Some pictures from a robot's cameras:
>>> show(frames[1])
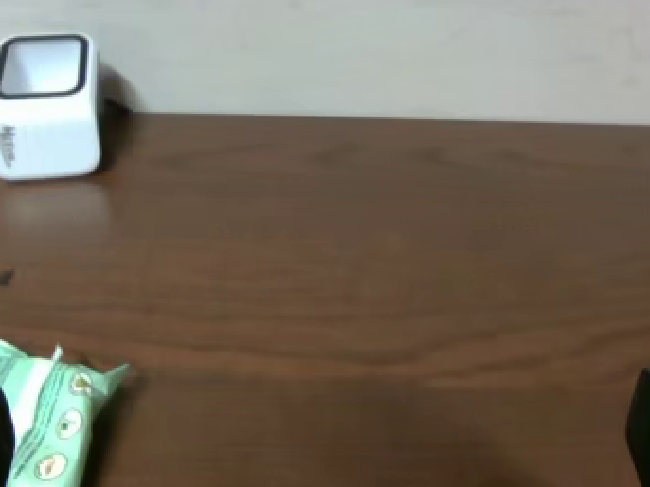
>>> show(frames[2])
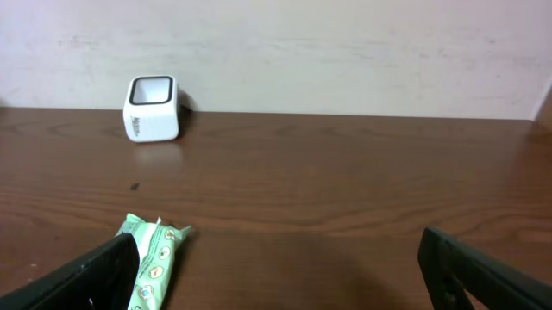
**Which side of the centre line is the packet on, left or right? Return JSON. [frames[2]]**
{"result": "left"}

